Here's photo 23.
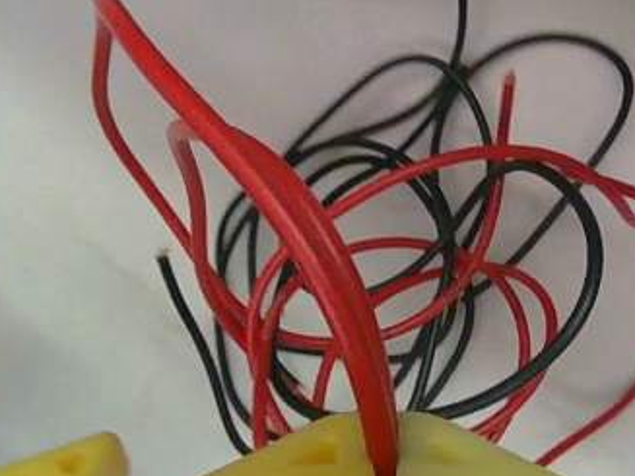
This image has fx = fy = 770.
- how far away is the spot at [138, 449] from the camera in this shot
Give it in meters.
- 0.299 m
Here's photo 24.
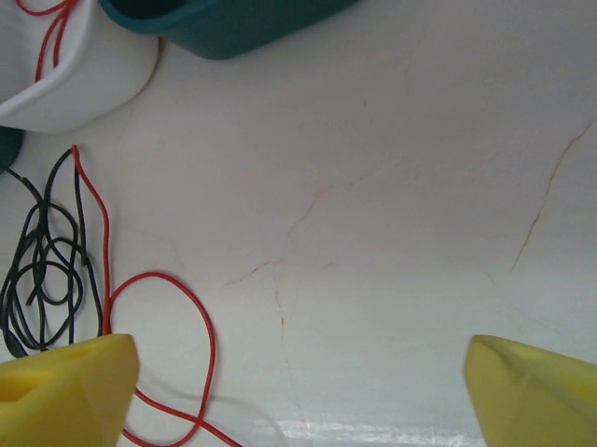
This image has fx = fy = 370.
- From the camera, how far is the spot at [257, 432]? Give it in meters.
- 0.217 m
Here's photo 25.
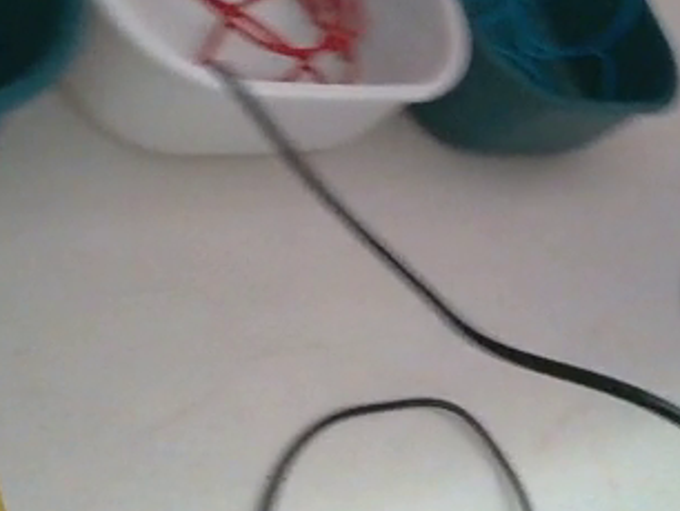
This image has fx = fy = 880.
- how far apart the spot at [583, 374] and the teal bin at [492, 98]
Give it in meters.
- 0.134 m
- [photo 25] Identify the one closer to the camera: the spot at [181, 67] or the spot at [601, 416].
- the spot at [181, 67]
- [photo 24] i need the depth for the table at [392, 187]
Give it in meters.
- 0.191 m
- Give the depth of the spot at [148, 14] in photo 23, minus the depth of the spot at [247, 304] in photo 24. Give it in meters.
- 0.082 m
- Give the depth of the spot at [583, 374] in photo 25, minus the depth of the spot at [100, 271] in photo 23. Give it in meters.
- 0.095 m
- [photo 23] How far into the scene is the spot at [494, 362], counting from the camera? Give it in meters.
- 0.254 m
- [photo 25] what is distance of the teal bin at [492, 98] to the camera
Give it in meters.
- 0.378 m
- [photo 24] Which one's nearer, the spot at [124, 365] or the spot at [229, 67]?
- the spot at [124, 365]
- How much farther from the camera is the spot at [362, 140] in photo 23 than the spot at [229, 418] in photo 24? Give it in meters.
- 0.042 m
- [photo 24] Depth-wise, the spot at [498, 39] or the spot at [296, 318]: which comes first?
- the spot at [498, 39]
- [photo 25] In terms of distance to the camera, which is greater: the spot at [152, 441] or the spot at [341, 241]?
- the spot at [341, 241]
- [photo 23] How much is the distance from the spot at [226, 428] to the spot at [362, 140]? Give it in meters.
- 0.114 m
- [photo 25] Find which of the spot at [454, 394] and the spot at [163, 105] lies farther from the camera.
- the spot at [454, 394]
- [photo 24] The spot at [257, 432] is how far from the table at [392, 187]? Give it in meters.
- 0.163 m
